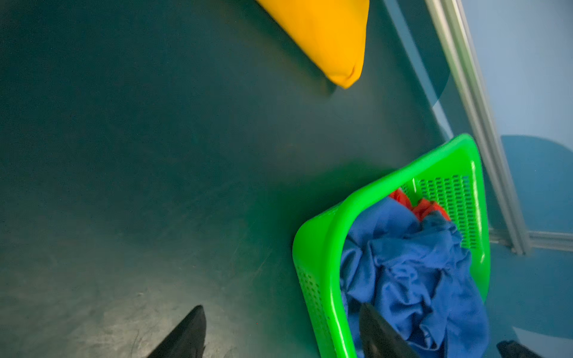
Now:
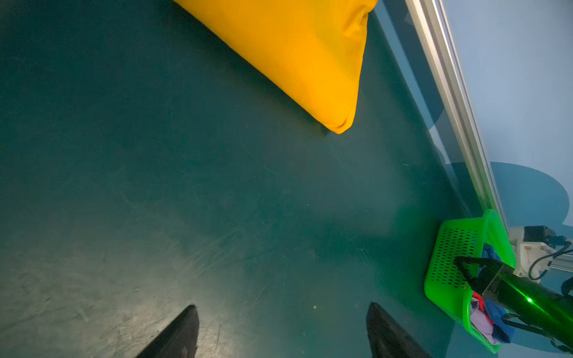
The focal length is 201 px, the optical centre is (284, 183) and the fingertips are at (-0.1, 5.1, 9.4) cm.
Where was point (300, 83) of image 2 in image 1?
[307, 21]
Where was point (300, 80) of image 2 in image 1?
[307, 16]
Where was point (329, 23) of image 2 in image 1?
out of view
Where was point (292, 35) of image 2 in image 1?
out of view
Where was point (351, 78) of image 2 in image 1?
[359, 23]
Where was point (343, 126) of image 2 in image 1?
[351, 76]
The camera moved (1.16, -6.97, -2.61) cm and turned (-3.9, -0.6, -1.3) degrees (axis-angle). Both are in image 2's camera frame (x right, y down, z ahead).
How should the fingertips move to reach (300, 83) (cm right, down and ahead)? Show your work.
Match in image 1: (307, 21)
Lens distortion: small
With the camera's turn undone = (307, 21) rotated by (3.9, 0.6, 1.3) degrees = (315, -3)
Parallax in y = -3 - 83 = -86 px
Pixels from centre = -3 - 183 = -186 px
Depth = (focal length · move down - pixels from centre · move ahead) / parallax = (201 · (-6.97) - (-186) · (-2.61)) / (-86) = (-1400.97 - 485.46) / (-86) = -1886.43 / (-86) = 21.9 cm
Right of the camera ≈ 1.7 cm
Down from the camera ≈ -10.1 cm
Offset = (right, down, depth) - fingertips = (1.7, -10.1, 21.9) - (-0.1, 5.1, 9.4) = (1.8, -15.2, 12.5) cm
Between the fingers? no
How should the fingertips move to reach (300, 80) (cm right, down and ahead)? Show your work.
Match in image 1: (307, 16)
Lens distortion: small
With the camera's turn undone = (307, 16) rotated by (3.9, 0.6, 1.3) degrees = (315, -8)
Parallax in y = -8 - 80 = -88 px
Pixels from centre = -8 - 183 = -191 px
Depth = (focal length · move down - pixels from centre · move ahead) / parallax = (201 · (-6.97) - (-191) · (-2.61)) / (-88) = (-1400.97 - 498.51) / (-88) = -1899.48 / (-88) = 21.6 cm
Right of the camera ≈ 1.8 cm
Down from the camera ≈ -10.3 cm
Offset = (right, down, depth) - fingertips = (1.8, -10.3, 21.6) - (-0.1, 5.1, 9.4) = (1.9, -15.4, 12.2) cm
Between the fingers? no
